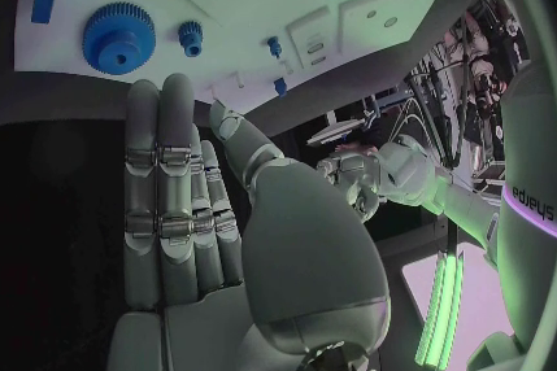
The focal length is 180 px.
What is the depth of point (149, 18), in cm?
9.8
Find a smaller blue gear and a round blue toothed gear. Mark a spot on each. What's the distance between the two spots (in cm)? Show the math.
Smaller blue gear: pixel (190, 34), depth ≈ 12.0 cm
Round blue toothed gear: pixel (117, 36), depth ≈ 8.4 cm
Offset in the image plane ≈ 4.6 cm
Depth offset = 12.0 - 8.4 = 3.6 cm
Straight-line distance = √(offset in the image plane² + depth offset²) = √(4.6² + 3.6²) = 5.8 cm
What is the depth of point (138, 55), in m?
0.104
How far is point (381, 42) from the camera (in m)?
0.214
